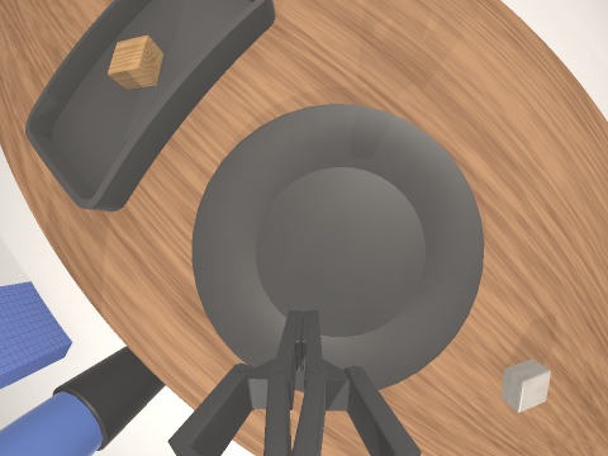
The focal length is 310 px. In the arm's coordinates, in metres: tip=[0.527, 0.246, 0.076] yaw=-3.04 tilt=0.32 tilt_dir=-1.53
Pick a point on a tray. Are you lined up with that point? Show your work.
Tray: at (110, 113)
Going straight down, the gripper lands at: (307, 294)
Gap right in the picture ≈ -0.204 m
Gap up in the picture ≈ 0.171 m
Picture right, in the arm's axes = (cos(yaw), sin(yaw)) = (cos(-3.04), sin(-3.04)) = (-0.995, -0.101)
Picture up, in the arm's axes = (-sin(yaw), cos(yaw)) = (0.101, -0.995)
Move = gap right · picture right + gap up · picture up = -0.204 · (-0.995, -0.101) + 0.171 · (0.101, -0.995) = (0.220, -0.150) m
Goal = tip + move = (0.527, 0.246) + (0.220, -0.150) = (0.747, 0.096) m
Distance to move = √(0.220² + (-0.150)²) = 0.266 m
Lined up (within 0.02 m)? 0.266 ≥ 0.02, so no
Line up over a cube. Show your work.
Cube: at (136, 62)
Going straight down, the gripper lands at: (307, 294)
Gap right in the picture ≈ -0.154 m
Gap up in the picture ≈ 0.201 m
Picture right, in the arm's axes = (cos(yaw), sin(yaw)) = (cos(-3.04), sin(-3.04)) = (-0.995, -0.101)
Picture up, in the arm's axes = (-sin(yaw), cos(yaw)) = (0.101, -0.995)
Move = gap right · picture right + gap up · picture up = -0.154 · (-0.995, -0.101) + 0.201 · (0.101, -0.995) = (0.174, -0.184) m
Goal = tip + move = (0.527, 0.246) + (0.174, -0.184) = (0.701, 0.062) m
Distance to move = √(0.174² + (-0.184)²) = 0.253 m
Already lined up (within 0.02 m)? 0.253 ≥ 0.02, so no
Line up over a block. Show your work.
Block: at (526, 385)
Going straight down, the gripper lands at: (307, 294)
Gap right in the picture ≈ 0.203 m
Gap up in the picture ≈ -0.093 m
Picture right, in the arm's axes = (cos(yaw), sin(yaw)) = (cos(-3.04), sin(-3.04)) = (-0.995, -0.101)
Picture up, in the arm's axes = (-sin(yaw), cos(yaw)) = (0.101, -0.995)
Move = gap right · picture right + gap up · picture up = 0.203 · (-0.995, -0.101) + (-0.093) · (0.101, -0.995) = (-0.211, 0.072) m
Goal = tip + move = (0.527, 0.246) + (-0.211, 0.072) = (0.316, 0.318) m
Distance to move = √((-0.211)² + 0.072²) = 0.223 m
Already lined up (within 0.02 m)? 0.223 ≥ 0.02, so no
